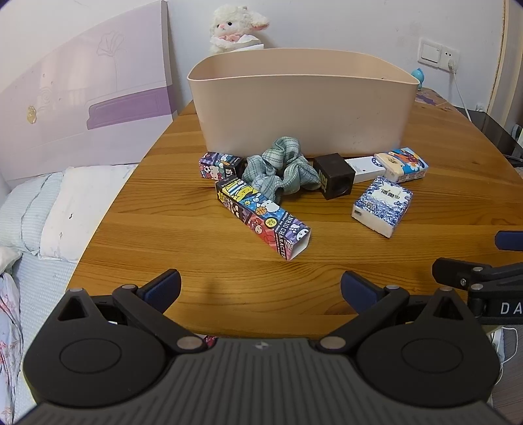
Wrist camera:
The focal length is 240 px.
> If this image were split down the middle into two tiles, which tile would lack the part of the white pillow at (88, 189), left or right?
right
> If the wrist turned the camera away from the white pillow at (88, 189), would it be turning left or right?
right
